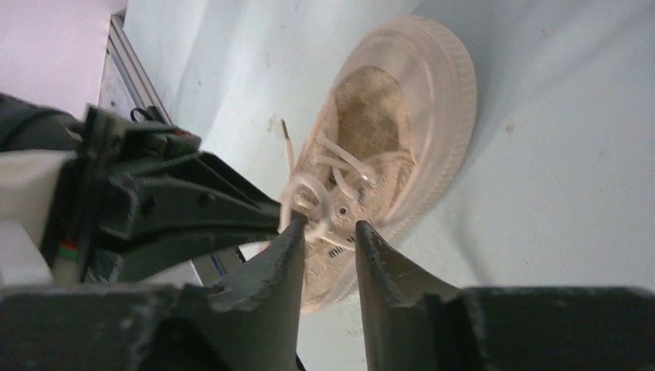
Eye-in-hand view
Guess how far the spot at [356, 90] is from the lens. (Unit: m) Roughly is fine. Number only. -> 0.21
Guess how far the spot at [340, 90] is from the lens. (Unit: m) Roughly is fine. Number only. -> 0.22
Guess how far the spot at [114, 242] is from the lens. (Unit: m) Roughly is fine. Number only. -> 0.13
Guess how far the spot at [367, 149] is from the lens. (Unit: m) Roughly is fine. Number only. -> 0.23
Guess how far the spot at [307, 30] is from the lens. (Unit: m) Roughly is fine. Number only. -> 0.29
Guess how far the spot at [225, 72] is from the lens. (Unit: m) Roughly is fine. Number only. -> 0.38
